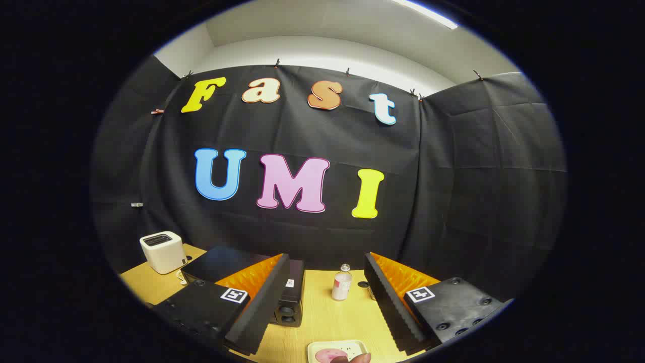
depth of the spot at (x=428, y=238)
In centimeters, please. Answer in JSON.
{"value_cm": 80.4}
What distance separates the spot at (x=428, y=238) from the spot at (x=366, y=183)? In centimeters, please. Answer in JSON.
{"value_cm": 54.0}
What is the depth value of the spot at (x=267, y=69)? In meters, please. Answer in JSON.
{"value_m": 0.750}
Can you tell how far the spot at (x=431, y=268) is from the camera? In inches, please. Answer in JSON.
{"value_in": 28.4}
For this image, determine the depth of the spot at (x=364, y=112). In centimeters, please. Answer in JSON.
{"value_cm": 85.8}
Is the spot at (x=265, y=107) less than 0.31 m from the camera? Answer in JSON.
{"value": false}
